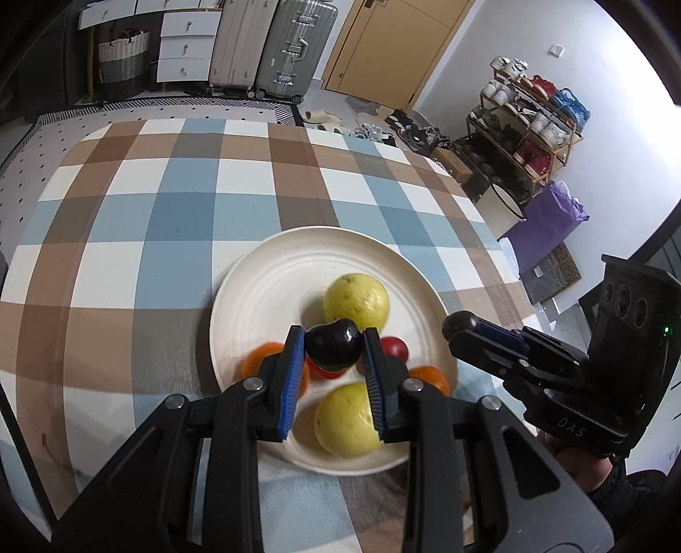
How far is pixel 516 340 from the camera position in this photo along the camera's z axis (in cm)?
14.7

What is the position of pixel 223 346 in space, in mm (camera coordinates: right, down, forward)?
(-69, 51, 149)

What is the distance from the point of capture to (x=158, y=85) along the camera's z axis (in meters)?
1.069

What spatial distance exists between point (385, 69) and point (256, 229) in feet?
7.546

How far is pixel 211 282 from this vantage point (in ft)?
0.623

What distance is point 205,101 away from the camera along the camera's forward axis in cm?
117.0

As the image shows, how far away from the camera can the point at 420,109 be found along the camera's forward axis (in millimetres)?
2082

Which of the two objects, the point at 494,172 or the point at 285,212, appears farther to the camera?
the point at 494,172

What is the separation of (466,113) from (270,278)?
2178 mm

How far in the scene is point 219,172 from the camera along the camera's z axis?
0.860ft

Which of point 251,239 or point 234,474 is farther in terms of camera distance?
point 251,239

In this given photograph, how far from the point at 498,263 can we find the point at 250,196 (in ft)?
1.244

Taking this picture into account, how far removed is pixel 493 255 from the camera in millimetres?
377

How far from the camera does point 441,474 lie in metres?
0.042

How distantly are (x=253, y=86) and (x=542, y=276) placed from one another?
6.756ft

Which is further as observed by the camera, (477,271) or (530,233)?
(530,233)

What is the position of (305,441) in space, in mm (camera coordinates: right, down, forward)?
(-18, 115, 143)
